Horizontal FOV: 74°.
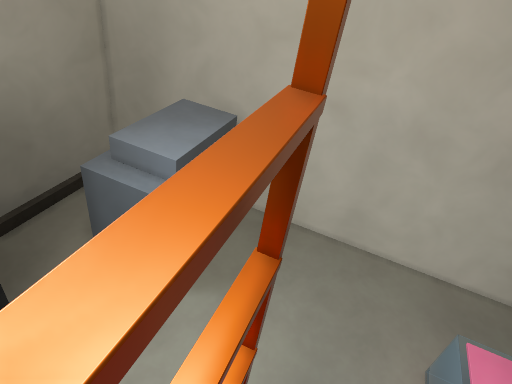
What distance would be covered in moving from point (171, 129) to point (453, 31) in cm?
163.8

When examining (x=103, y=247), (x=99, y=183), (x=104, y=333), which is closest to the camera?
(x=104, y=333)

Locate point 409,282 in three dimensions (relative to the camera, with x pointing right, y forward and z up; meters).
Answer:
(1.124, 2.482, -0.662)

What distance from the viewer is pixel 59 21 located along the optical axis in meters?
2.277

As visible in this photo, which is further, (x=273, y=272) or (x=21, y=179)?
(x=21, y=179)

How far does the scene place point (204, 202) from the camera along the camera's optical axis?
205mm

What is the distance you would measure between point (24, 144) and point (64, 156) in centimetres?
36.6

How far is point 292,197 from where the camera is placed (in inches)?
19.12

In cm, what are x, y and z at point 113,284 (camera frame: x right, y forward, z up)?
(-6.3, 14.9, -4.1)

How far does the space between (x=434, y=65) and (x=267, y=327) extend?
1777mm

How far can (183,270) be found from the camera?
0.163 m

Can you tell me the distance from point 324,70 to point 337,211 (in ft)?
7.583

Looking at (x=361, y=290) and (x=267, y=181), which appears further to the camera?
(x=361, y=290)

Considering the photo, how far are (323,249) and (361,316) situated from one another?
0.596 m

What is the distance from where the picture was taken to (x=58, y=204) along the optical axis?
8.563ft

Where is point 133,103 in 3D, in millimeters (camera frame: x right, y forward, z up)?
(-1036, 2868, 748)

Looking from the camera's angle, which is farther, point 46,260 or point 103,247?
point 46,260

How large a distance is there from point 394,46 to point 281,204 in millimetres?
1811

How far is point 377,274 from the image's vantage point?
2.501 m

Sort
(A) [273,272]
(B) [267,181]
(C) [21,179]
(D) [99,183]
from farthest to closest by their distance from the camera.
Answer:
1. (C) [21,179]
2. (D) [99,183]
3. (A) [273,272]
4. (B) [267,181]

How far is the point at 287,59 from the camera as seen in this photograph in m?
2.187

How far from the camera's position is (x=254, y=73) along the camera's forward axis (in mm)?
2321

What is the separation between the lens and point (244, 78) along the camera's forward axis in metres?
2.367
